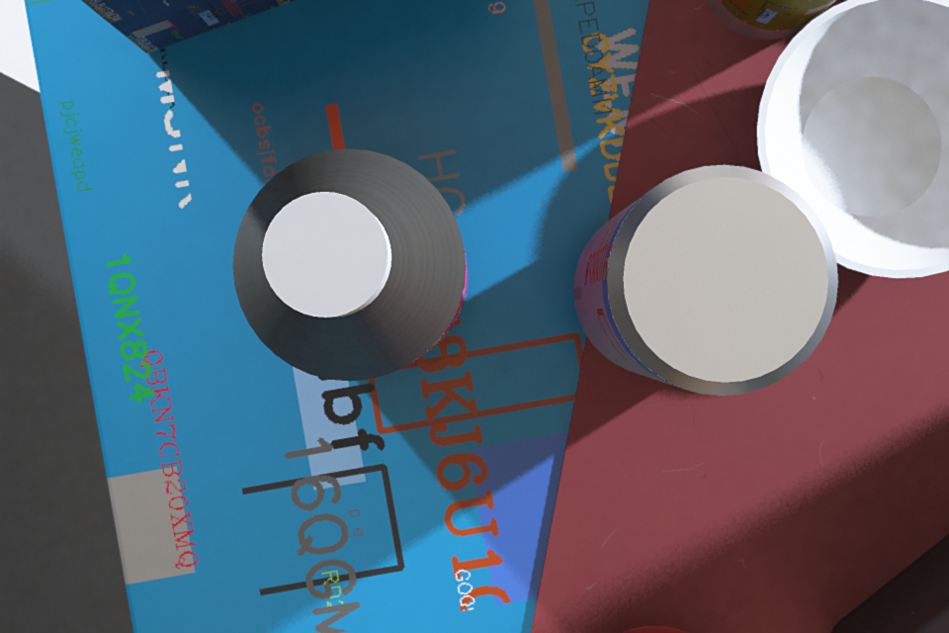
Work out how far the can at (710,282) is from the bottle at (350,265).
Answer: 10.9cm.
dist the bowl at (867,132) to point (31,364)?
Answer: 76.0cm.
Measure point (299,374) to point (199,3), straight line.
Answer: 14.3cm.
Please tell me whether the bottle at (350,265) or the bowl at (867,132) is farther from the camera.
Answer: The bowl.
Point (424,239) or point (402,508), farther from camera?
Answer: Point (402,508).
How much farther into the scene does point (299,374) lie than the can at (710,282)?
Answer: 12.4cm.
